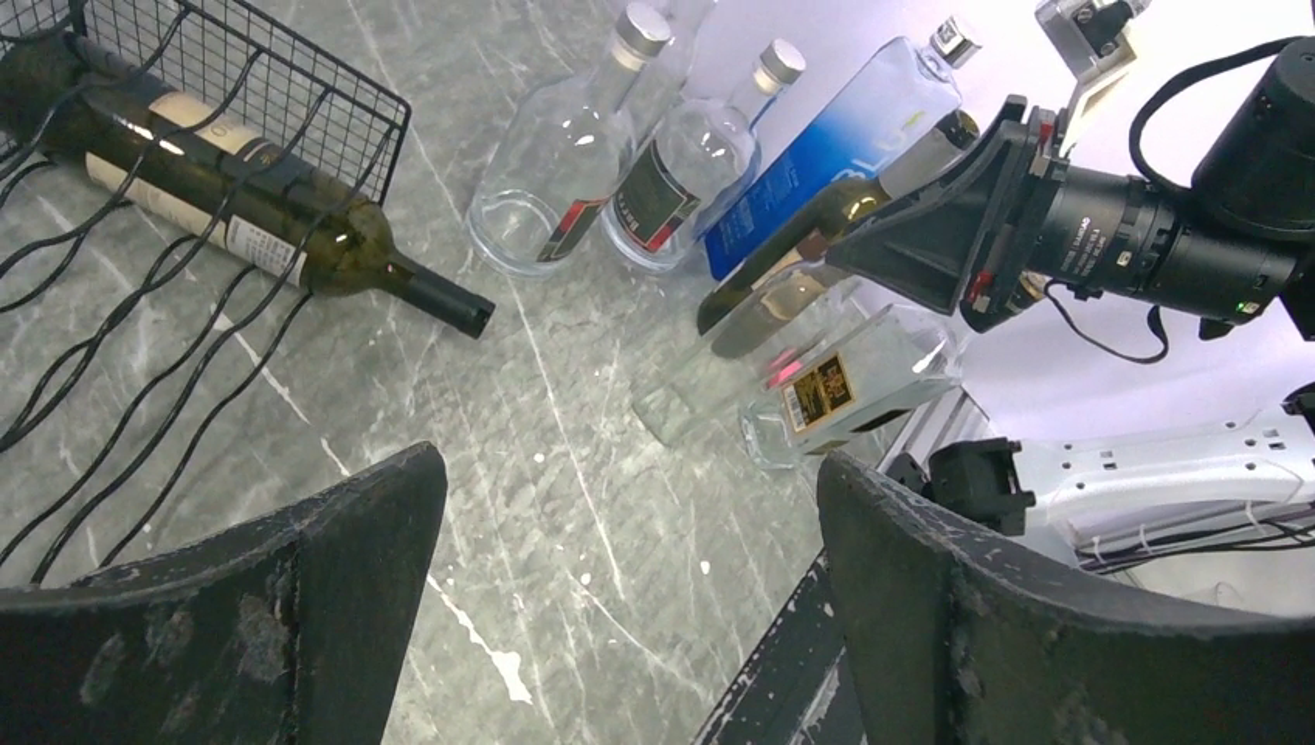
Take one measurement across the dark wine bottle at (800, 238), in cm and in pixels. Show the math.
Physical size: about 28.7 cm
Edges: (698, 312), (970, 118)
Size in the image = sqrt((970 - 698)^2 + (312 - 118)^2) = 334 px
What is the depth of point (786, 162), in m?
0.624
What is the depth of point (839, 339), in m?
0.533
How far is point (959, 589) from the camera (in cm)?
8.1
